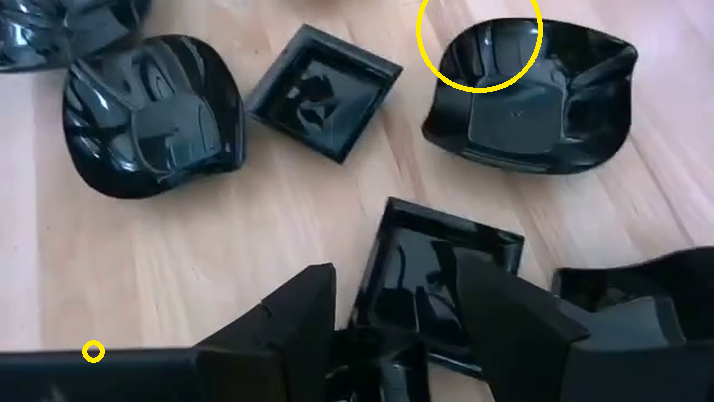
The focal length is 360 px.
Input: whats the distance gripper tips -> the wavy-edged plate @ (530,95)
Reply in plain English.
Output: Estimated at 10.8 centimetres.
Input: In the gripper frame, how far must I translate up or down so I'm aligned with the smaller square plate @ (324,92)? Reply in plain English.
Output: The smaller square plate @ (324,92) is 4.6 centimetres up.
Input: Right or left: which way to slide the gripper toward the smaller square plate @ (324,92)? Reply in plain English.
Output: Left, judging by the image.
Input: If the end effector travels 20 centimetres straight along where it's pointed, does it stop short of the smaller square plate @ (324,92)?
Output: nope
